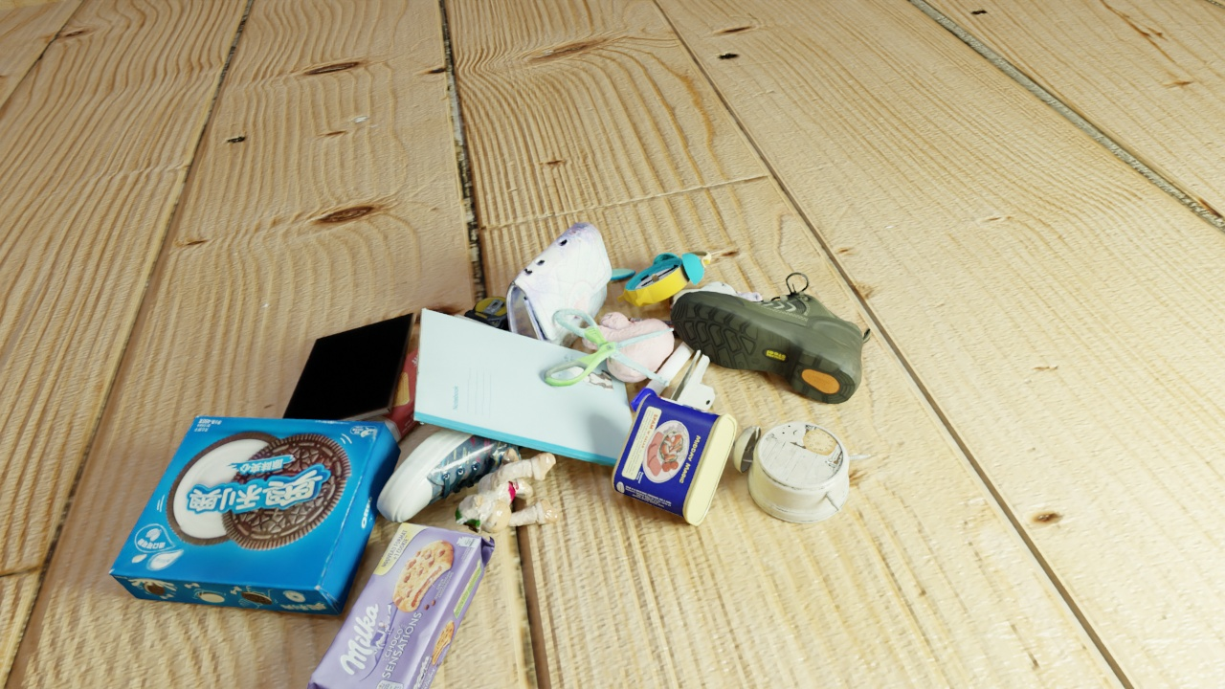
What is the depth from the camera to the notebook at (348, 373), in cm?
108.2
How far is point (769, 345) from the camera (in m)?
1.000
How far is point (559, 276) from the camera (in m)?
1.076
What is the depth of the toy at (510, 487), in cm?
88.7
